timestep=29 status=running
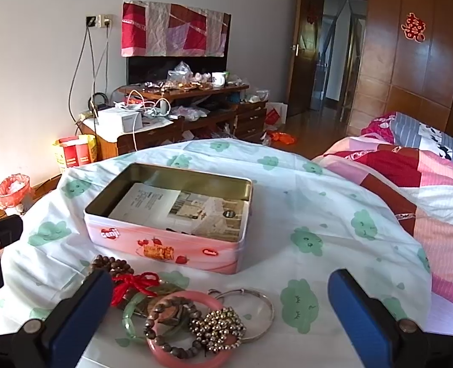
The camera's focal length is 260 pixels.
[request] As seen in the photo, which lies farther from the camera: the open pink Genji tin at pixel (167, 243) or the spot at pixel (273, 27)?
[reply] The spot at pixel (273, 27).
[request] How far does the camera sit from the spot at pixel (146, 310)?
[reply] 7.8 inches.
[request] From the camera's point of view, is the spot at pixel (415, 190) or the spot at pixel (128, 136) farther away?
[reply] The spot at pixel (128, 136).
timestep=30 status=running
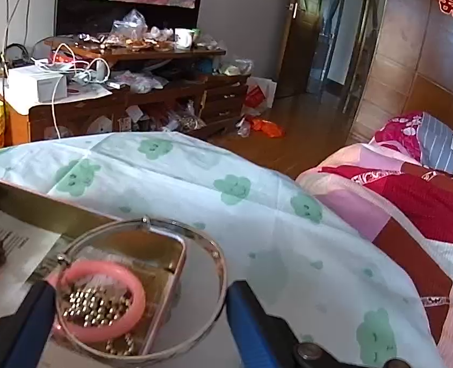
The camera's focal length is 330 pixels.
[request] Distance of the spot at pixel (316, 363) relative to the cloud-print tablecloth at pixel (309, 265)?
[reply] 10.2 inches.
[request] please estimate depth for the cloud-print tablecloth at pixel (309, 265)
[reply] 12.7 inches.
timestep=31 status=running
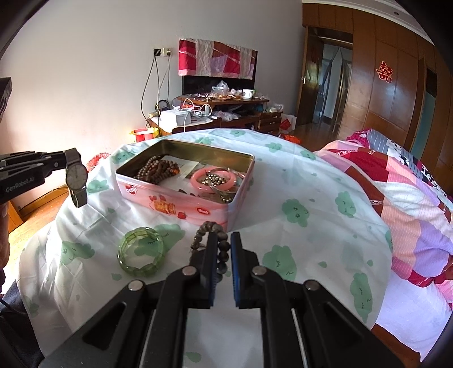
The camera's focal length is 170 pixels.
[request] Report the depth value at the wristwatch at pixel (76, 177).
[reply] 6.0 inches.
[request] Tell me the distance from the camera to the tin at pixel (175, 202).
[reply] 8.7 inches.
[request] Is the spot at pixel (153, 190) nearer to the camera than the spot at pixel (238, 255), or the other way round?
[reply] The spot at pixel (238, 255).
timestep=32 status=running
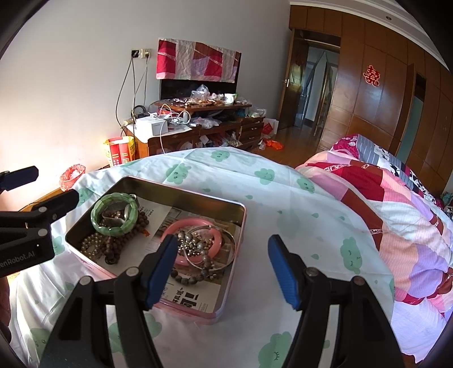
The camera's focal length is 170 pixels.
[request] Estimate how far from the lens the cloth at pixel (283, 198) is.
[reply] 12.5 inches.
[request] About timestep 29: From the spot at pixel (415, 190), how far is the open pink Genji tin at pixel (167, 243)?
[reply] 28.5 inches.
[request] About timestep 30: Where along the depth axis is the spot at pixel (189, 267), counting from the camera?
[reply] 11.2 inches.
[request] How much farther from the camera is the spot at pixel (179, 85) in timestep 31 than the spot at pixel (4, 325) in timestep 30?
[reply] 51.0 inches.
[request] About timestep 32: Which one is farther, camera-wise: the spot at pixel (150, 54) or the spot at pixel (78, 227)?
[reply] The spot at pixel (150, 54).
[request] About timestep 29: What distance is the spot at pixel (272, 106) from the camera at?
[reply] 110.0 inches.
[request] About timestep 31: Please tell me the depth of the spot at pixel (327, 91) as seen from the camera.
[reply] 131.9 inches.
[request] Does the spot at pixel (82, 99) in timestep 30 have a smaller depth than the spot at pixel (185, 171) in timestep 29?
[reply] No.
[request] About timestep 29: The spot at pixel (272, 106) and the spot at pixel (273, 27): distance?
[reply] 36.7 inches.
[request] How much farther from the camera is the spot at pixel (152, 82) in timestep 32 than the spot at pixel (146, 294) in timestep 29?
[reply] 38.0 inches.
